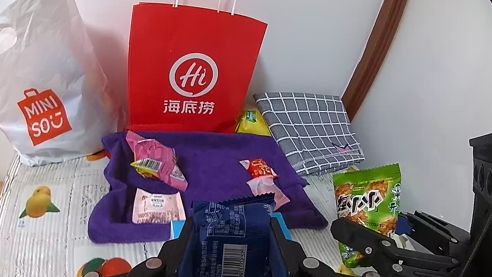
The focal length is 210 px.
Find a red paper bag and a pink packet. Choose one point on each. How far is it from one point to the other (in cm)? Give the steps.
Red paper bag: at (191, 58), depth ~ 31.3 cm
Pink packet: at (155, 160), depth ~ 30.2 cm
Difference across the image ~ 17.5 cm
Depth difference = 31.3 - 30.2 = 1.1 cm
Distance = sqrt(difference across the image**2 + depth difference**2) = sqrt(17.5**2 + 1.1**2) = 17.5 cm
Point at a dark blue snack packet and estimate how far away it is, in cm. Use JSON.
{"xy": [232, 246], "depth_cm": 10.3}
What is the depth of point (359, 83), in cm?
59.9
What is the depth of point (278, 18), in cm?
40.5
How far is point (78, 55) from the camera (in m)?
0.22
